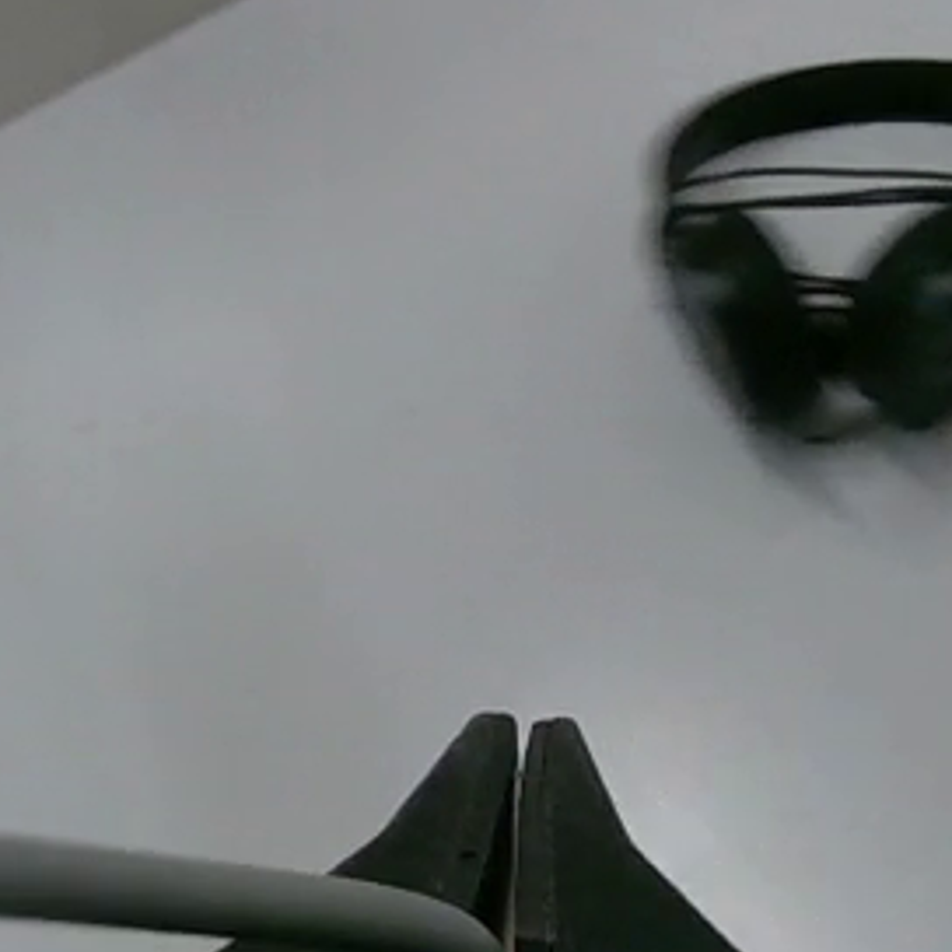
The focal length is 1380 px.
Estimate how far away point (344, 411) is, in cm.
50.1
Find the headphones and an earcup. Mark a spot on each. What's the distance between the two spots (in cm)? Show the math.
Headphones: at (932, 320), depth ≈ 39.2 cm
Earcup: at (729, 271), depth ≈ 41.5 cm
Gap across the image ≈ 5.9 cm
Depth gap = 41.5 - 39.2 = 2.3 cm
Distance = √(gap across the image² + depth gap²) = √(5.9² + 2.3²) = 6.3 cm
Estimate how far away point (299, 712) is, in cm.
43.7
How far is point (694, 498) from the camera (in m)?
0.446
